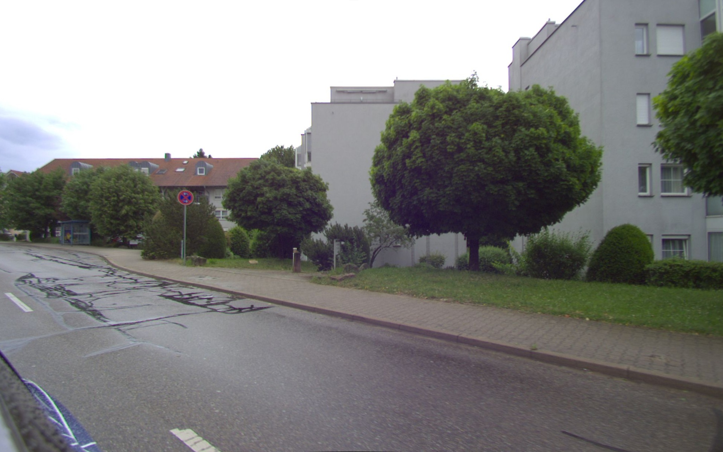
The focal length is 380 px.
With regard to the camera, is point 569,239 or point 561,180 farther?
point 569,239

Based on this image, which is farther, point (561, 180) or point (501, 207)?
point (501, 207)

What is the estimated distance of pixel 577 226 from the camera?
16358 mm

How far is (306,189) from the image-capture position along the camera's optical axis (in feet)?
57.6

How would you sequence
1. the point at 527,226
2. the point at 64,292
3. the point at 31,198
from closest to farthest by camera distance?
1. the point at 64,292
2. the point at 527,226
3. the point at 31,198

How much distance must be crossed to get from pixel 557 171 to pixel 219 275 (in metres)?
10.3

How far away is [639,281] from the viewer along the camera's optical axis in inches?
368

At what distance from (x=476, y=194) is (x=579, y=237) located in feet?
29.8

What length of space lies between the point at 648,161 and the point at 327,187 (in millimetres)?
13700

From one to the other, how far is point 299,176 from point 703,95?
1369cm

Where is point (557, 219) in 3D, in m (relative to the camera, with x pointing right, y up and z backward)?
(5.86, 0.14, -10.95)

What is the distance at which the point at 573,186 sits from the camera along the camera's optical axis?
9.96 meters

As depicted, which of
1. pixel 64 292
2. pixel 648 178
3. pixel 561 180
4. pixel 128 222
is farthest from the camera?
pixel 128 222

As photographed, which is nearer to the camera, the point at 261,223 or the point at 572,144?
the point at 572,144

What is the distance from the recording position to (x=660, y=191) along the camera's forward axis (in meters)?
14.5

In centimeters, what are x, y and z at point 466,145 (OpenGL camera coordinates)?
(287, 199, -974)

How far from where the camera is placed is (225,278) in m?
11.2

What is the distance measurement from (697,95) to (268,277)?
1010cm

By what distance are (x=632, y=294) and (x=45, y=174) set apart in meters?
61.6

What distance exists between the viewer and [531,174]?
31.7 feet

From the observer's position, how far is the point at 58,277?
1154 centimetres

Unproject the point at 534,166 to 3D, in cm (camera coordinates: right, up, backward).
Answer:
(457, 145, -962)

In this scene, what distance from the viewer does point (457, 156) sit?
9891 mm
